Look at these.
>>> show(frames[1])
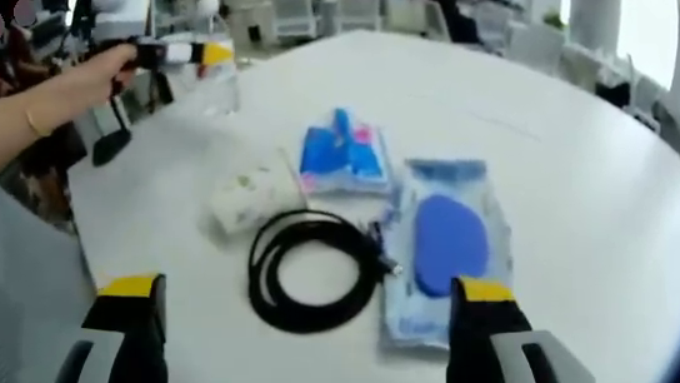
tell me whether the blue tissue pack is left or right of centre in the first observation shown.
Right.
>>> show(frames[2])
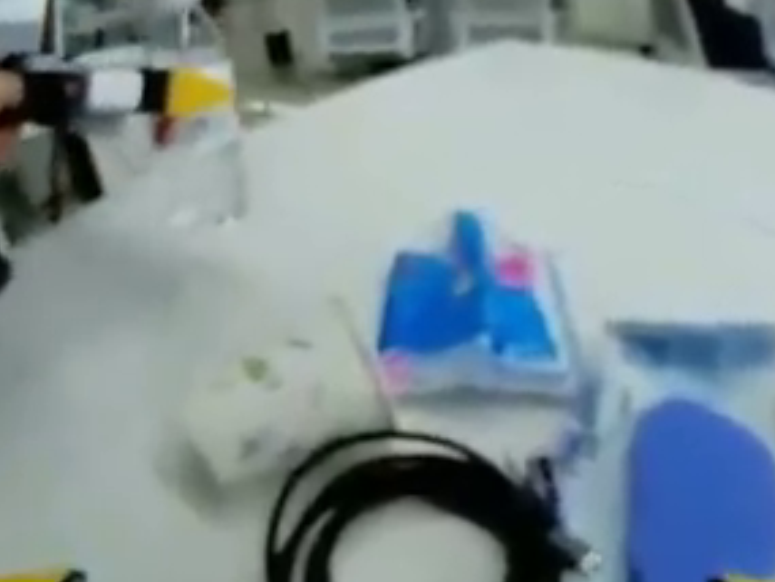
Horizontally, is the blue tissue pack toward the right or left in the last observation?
Right.
